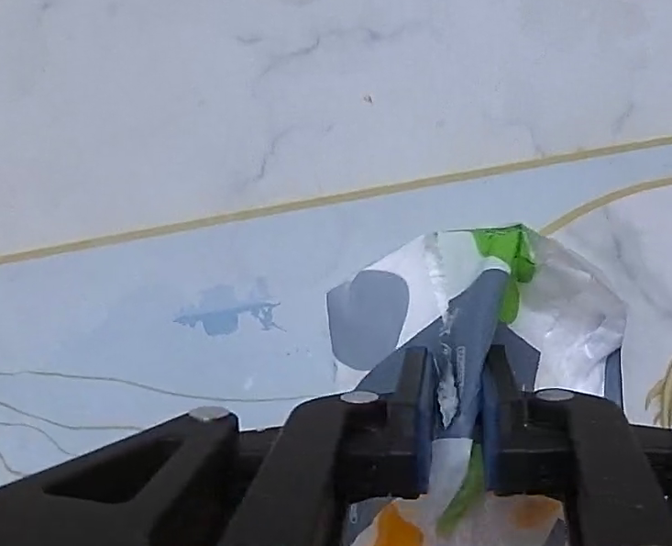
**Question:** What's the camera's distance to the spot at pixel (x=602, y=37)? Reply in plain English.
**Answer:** About 29.1 cm from the camera.

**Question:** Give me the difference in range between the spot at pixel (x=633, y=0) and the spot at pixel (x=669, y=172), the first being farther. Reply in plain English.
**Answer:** 5.7 cm.

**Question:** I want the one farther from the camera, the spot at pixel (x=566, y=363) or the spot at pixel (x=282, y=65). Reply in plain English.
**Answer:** That's the spot at pixel (x=282, y=65).

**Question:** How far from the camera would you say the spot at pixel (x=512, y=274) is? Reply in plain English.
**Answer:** Its depth is about 15.9 cm.

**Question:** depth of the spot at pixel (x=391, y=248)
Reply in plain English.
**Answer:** Approximately 24.4 cm.

